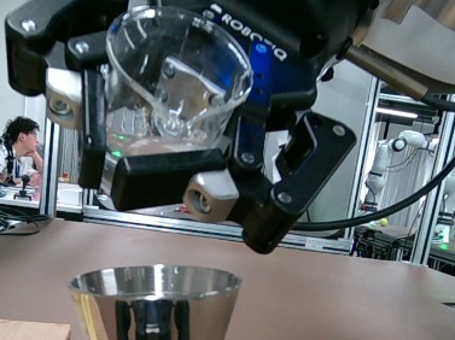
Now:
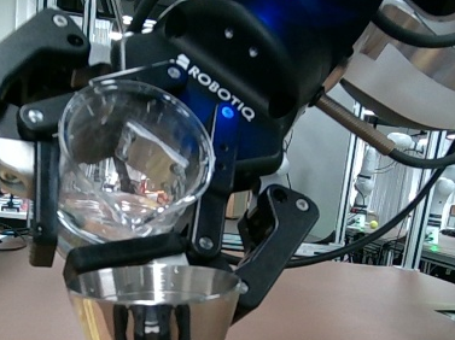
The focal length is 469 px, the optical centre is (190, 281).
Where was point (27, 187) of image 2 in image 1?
moved
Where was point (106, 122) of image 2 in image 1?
moved
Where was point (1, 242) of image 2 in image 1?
[15, 228]
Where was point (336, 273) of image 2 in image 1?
[344, 265]
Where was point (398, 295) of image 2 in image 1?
[406, 288]
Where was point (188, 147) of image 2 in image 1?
moved
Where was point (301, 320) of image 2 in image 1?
[308, 307]
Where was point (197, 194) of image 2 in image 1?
moved
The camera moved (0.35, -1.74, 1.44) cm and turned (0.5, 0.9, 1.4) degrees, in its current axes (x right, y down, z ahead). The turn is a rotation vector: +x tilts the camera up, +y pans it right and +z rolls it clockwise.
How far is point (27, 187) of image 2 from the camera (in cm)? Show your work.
In image 1: it moved, so can't triangulate
Depth: about 17.4 cm
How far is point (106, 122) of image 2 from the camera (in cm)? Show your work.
In image 1: it moved, so can't triangulate
Depth: about 17.6 cm
